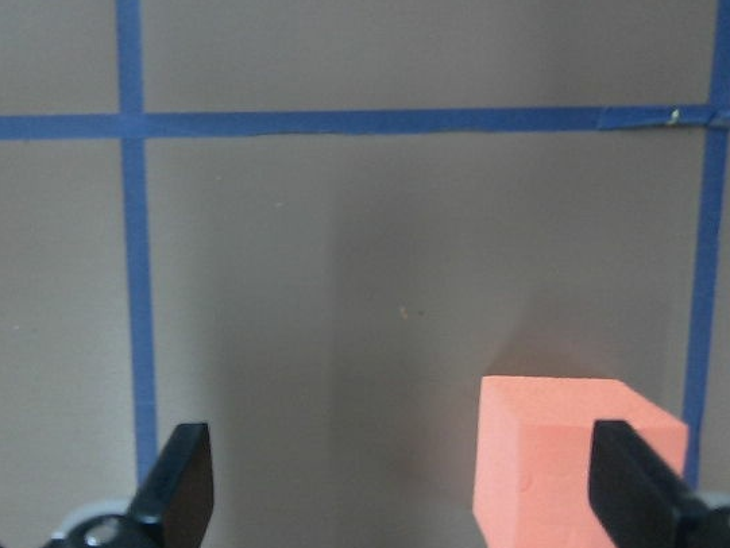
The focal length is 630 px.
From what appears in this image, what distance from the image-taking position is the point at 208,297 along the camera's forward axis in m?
0.27

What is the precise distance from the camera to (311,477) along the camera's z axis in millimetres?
279

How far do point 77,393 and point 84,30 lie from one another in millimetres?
153

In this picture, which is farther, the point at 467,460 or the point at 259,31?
the point at 467,460

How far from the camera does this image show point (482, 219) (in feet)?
0.88

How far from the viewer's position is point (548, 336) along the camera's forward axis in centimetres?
27.5

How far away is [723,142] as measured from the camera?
0.880 ft

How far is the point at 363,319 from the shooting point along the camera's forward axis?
273 mm

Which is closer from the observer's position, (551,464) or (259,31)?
(551,464)

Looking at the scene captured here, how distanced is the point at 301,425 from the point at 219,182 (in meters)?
0.11

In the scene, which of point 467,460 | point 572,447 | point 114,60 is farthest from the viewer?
point 467,460

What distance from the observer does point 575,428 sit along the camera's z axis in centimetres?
21.8

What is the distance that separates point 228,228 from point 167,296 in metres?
0.04

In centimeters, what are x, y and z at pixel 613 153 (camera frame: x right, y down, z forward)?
(10.4, -5.1, 26.8)

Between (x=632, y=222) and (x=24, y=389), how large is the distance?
27.2 centimetres

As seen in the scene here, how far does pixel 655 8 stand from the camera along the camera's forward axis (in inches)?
10.30

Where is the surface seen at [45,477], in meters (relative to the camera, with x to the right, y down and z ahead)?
(-0.142, 0.090, 0.276)

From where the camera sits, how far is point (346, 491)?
280mm

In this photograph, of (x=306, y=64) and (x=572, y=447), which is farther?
(x=306, y=64)

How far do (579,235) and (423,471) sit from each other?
12.4 centimetres

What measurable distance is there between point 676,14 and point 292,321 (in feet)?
0.67

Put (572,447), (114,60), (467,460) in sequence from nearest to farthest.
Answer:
(572,447), (114,60), (467,460)

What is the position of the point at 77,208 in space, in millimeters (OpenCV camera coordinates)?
(-121, -28, 264)
